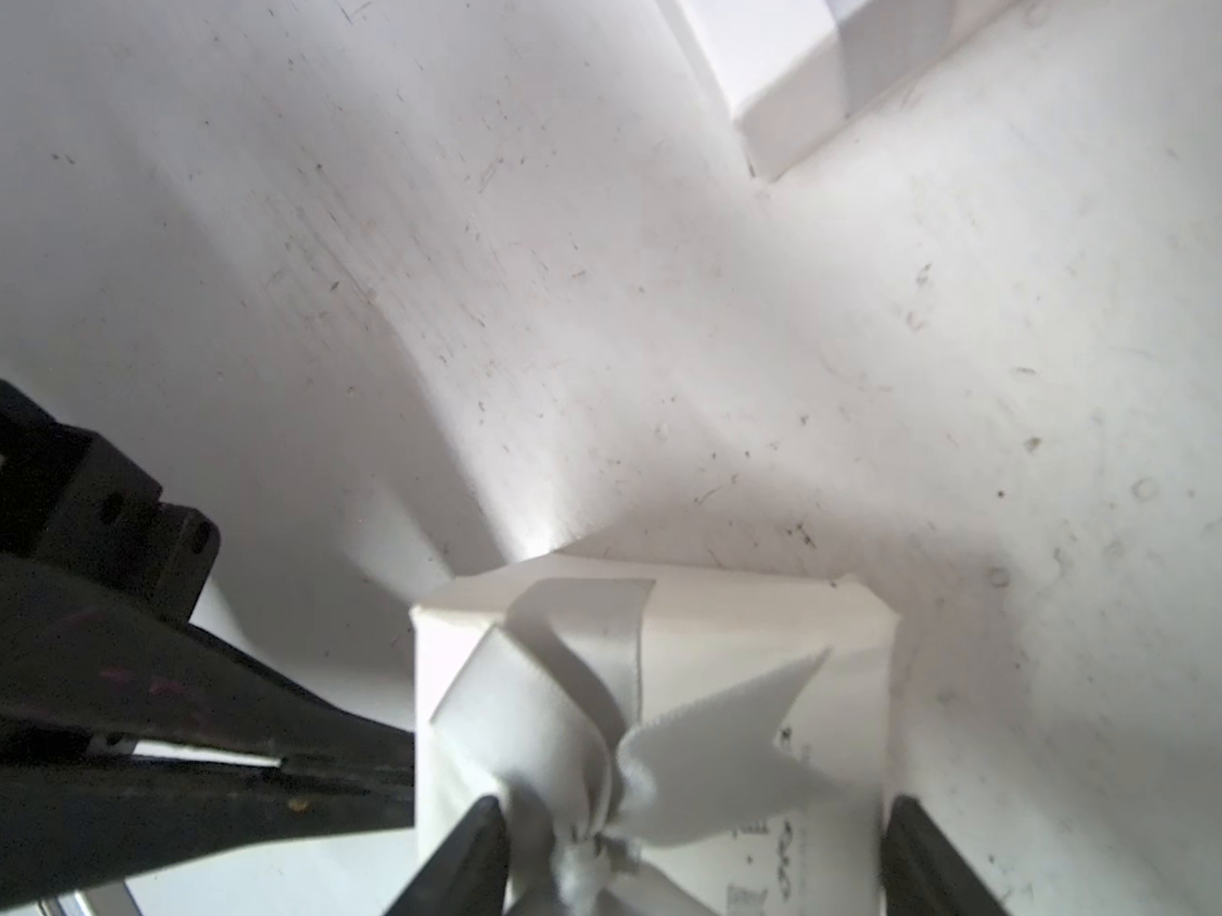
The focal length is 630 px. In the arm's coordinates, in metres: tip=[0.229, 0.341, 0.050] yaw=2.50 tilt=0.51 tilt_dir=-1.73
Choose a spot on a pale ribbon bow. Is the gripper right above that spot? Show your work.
Pale ribbon bow: pixel (608, 769)
Going straight down, the gripper lands at: (699, 829)
Error right in the picture ≈ -0.011 m
Error up in the picture ≈ 0.012 m
Picture right, in the arm's axes = (cos(yaw), sin(yaw)) = (cos(2.50), sin(2.50)) = (-0.801, 0.598)
Picture up, in the arm's axes = (-sin(yaw), cos(yaw)) = (-0.598, -0.801)
Move = error right × picture right + error up × picture up = -0.011 × (-0.801, 0.598) + 0.012 × (-0.598, -0.801) = (0.002, -0.016) m
Target = tip + move = (0.229, 0.341) + (0.002, -0.016) = (0.231, 0.325) m
Distance to move = √(0.002² + (-0.016)²) = 0.016 m
Lined up (within 0.02 m)? 0.016 < 0.02, so yes
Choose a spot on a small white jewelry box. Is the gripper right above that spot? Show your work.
Small white jewelry box: pixel (772, 685)
Going straight down, the gripper lands at: (699, 829)
Error right in the picture ≈ 0.011 m
Error up in the picture ≈ 0.022 m
Picture right, in the arm's axes = (cos(yaw), sin(yaw)) = (cos(2.50), sin(2.50)) = (-0.801, 0.598)
Picture up, in the arm's axes = (-sin(yaw), cos(yaw)) = (-0.598, -0.801)
Move = error right × picture right + error up × picture up = 0.011 × (-0.801, 0.598) + 0.022 × (-0.598, -0.801) = (-0.022, -0.011) m
Target = tip + move = (0.229, 0.341) + (-0.022, -0.011) = (0.207, 0.330) m
Distance to move = √((-0.022)² + (-0.011)²) = 0.025 m
Lined up (within 0.02 m)? 0.025 ≥ 0.02, so no
